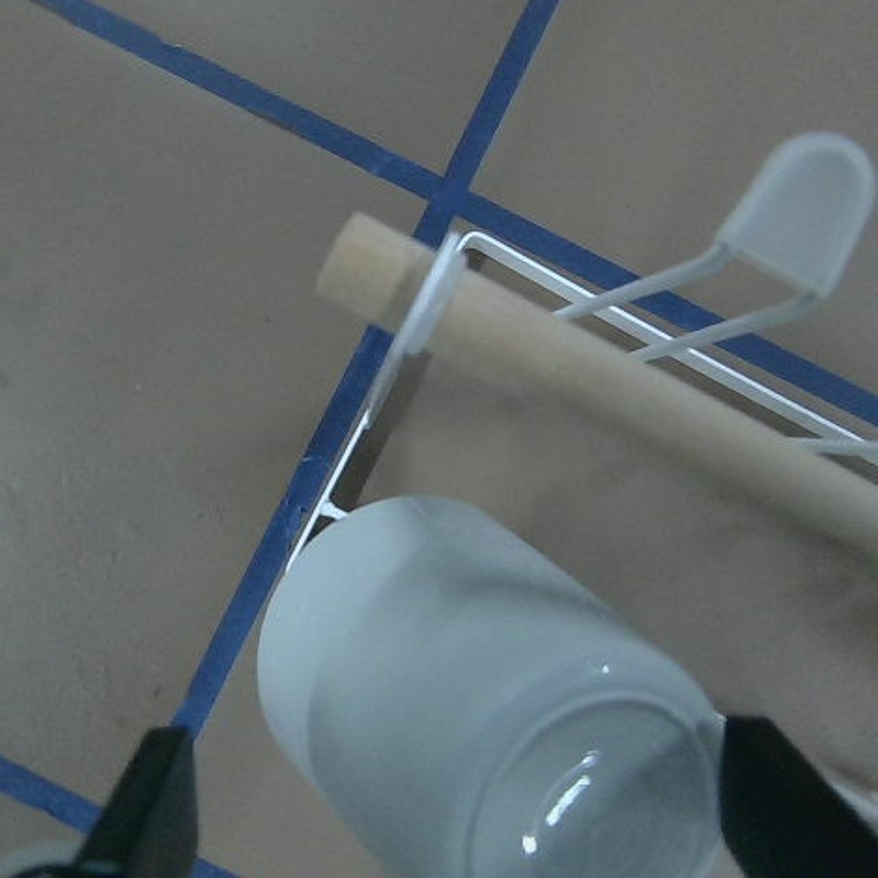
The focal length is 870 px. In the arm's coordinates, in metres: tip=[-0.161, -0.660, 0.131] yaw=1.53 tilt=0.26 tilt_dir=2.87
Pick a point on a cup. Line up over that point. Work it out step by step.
Cup: pixel (479, 710)
Where the gripper would land: (452, 742)
Gap right in the picture ≈ 0.001 m
Gap up in the picture ≈ 0.010 m
Picture right, in the arm's axes = (cos(yaw), sin(yaw)) = (cos(1.53), sin(1.53)) = (0.041, 0.999)
Picture up, in the arm's axes = (-sin(yaw), cos(yaw)) = (-0.999, 0.041)
Move = gap right × picture right + gap up × picture up = 0.001 × (0.041, 0.999) + 0.010 × (-0.999, 0.041) = (-0.010, 0.001) m
New position = tip + move = (-0.161, -0.660) + (-0.010, 0.001) = (-0.171, -0.659) m
Length of the move = √((-0.010)² + 0.001²) = 0.010 m
Lined up already (within 0.02 m)? 0.010 < 0.02, so yes
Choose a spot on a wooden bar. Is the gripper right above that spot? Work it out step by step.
Wooden bar: pixel (665, 402)
Where the gripper would land: (452, 742)
Gap right in the picture ≈ 0.025 m
Gap up in the picture ≈ 0.054 m
Picture right, in the arm's axes = (cos(yaw), sin(yaw)) = (cos(1.53), sin(1.53)) = (0.041, 0.999)
Picture up, in the arm's axes = (-sin(yaw), cos(yaw)) = (-0.999, 0.041)
Move = gap right × picture right + gap up × picture up = 0.025 × (0.041, 0.999) + 0.054 × (-0.999, 0.041) = (-0.053, 0.027) m
New position = tip + move = (-0.161, -0.660) + (-0.053, 0.027) = (-0.214, -0.633) m
Length of the move = √((-0.053)² + 0.027²) = 0.059 m
Lined up (within 0.02 m)? 0.059 ≥ 0.02, so no
